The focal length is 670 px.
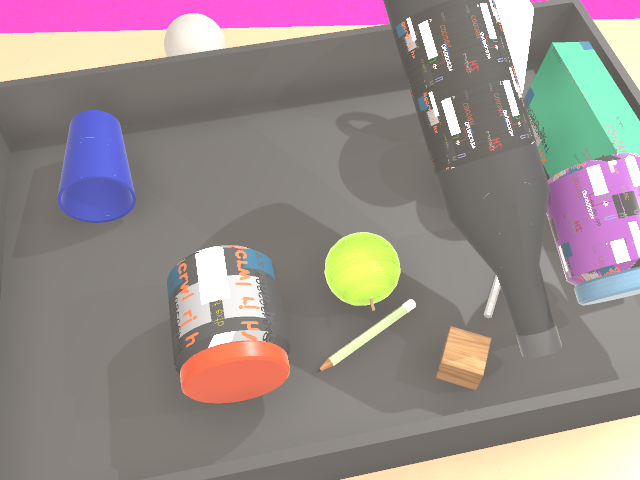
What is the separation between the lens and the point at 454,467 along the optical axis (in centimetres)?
49.7

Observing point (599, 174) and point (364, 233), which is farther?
point (364, 233)

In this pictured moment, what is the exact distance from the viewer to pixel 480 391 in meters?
0.526

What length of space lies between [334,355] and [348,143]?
23.3cm

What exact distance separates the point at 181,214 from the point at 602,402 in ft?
1.278

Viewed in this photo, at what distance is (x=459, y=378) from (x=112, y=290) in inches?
11.94

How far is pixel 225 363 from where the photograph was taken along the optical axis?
45.6 cm

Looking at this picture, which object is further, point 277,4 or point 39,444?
point 277,4

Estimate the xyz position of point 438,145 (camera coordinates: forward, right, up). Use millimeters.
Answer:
(479, 85, 68)

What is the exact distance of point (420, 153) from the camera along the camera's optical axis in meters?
0.662

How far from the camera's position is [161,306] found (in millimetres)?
572

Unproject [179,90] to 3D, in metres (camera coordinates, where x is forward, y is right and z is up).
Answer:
(0.666, -0.140, 0.149)

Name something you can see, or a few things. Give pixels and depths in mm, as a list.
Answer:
- bottle (481,147): 460 mm
- jar (227,325): 465 mm

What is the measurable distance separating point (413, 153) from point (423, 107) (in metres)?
0.182

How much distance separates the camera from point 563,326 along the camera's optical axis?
55.6 centimetres

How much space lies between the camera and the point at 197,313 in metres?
0.475

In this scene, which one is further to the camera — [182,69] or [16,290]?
[182,69]

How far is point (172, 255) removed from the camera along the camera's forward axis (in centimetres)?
60.1
